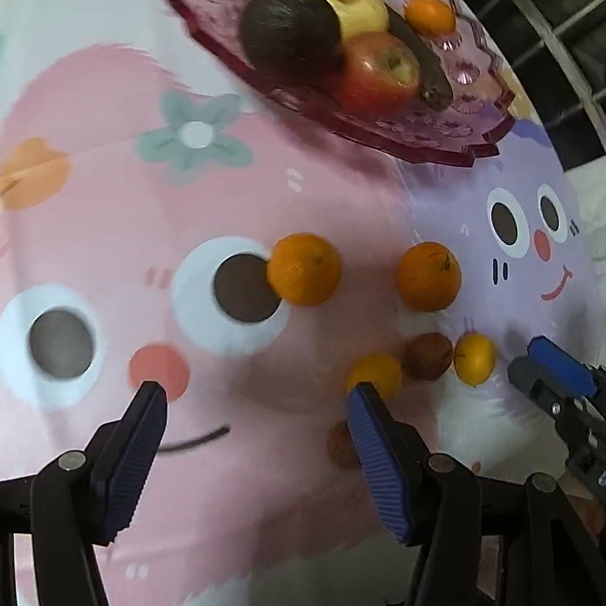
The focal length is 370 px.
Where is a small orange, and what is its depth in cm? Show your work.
Position in the image: (303, 264)
Edge pixels: (266, 269), (340, 269)
Span in pixels = 340 - 266 = 74 px
Physical span ~ 3.9 cm
Distance = focal length * physical span / span in pixels = 370 * 3.9 / 74 = 19.5 cm
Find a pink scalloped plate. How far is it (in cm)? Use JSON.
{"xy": [212, 8], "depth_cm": 19.5}
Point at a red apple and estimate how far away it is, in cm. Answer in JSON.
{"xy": [380, 79], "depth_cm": 18.8}
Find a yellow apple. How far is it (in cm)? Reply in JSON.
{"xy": [360, 8], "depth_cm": 19.7}
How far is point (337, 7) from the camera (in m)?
0.198
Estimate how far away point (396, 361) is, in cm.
20.6
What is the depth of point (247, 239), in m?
0.217
